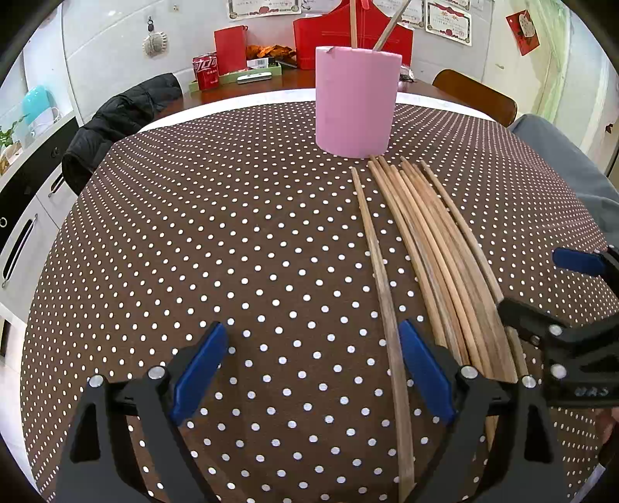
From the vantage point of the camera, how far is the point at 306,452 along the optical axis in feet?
0.269

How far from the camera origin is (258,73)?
0.529 m

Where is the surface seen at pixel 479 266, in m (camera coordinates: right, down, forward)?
(0.122, 0.006, 0.141)

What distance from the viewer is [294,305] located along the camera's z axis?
12.8 centimetres

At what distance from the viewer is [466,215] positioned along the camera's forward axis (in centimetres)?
17.0

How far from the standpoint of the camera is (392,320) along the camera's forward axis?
121 millimetres

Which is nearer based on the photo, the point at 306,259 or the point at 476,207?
the point at 306,259

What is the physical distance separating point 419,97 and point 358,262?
463mm

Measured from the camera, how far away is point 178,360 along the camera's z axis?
0.076 meters

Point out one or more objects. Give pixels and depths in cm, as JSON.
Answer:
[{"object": "red cola can", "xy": [205, 70], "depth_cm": 44.8}, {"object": "pink cylindrical holder", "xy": [356, 101], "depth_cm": 17.0}, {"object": "brown dotted tablecloth", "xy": [231, 252], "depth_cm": 15.2}, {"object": "wooden chair", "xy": [480, 92], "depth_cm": 53.0}]

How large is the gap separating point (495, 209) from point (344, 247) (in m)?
0.165

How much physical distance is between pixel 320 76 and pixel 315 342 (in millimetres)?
213

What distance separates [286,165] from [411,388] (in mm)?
200

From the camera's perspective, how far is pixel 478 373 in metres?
0.064

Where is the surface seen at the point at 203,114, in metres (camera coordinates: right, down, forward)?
(-0.189, -0.251, 0.330)

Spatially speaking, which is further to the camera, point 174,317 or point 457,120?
point 457,120

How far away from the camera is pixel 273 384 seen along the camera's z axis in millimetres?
102
